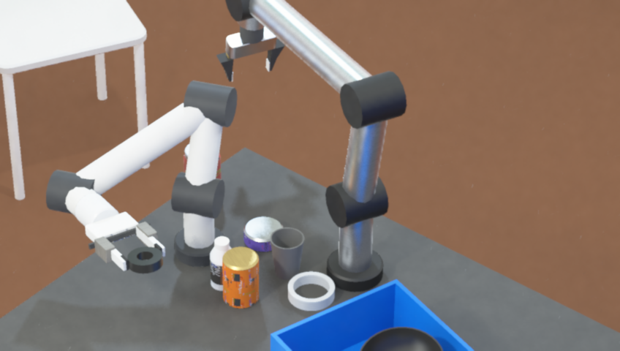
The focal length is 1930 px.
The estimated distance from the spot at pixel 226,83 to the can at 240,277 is 215 cm.
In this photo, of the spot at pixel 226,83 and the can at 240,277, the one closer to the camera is the can at 240,277.
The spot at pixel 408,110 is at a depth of 589 cm.
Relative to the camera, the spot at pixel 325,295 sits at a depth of 396 cm.
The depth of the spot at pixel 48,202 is 393 cm.
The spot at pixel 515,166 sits 566 cm from the camera.
